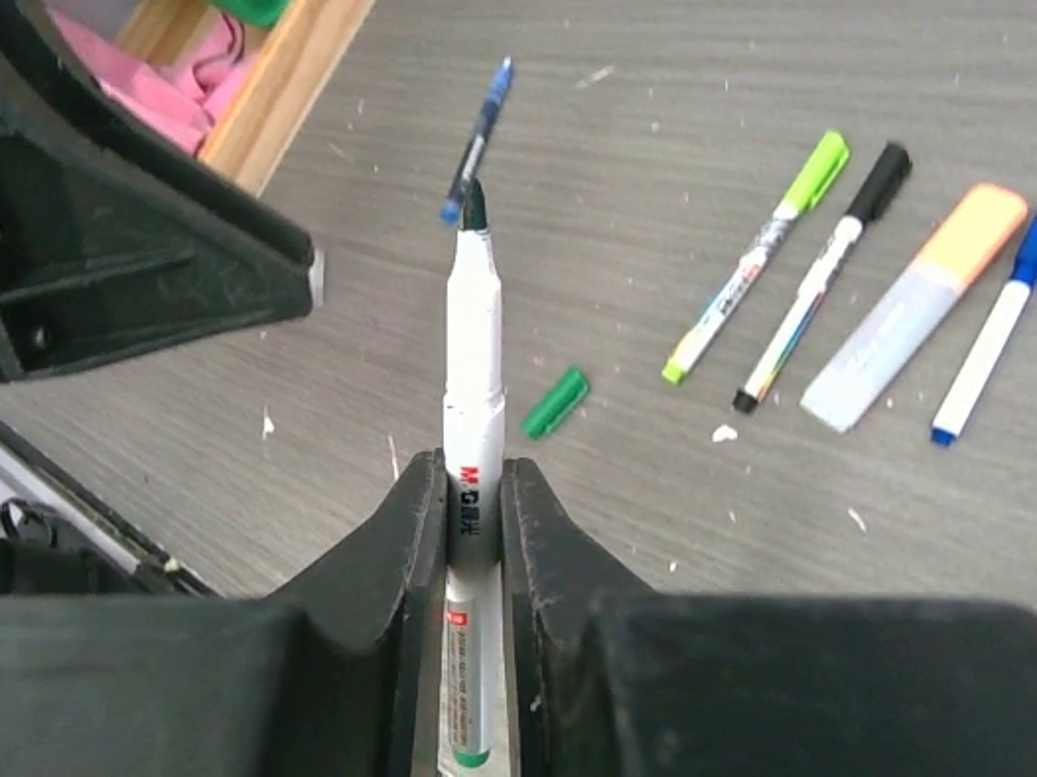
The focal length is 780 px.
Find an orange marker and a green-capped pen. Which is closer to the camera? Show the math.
Orange marker: pixel (990, 213), depth ≈ 30.8 cm
Green-capped pen: pixel (832, 154), depth ≈ 35.9 cm
Comparison: 30.8 < 35.9
Answer: orange marker
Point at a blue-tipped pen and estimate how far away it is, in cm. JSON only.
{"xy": [503, 79], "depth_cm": 49.3}
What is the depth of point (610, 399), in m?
0.377
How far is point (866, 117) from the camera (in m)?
0.369
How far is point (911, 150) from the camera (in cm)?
35.1
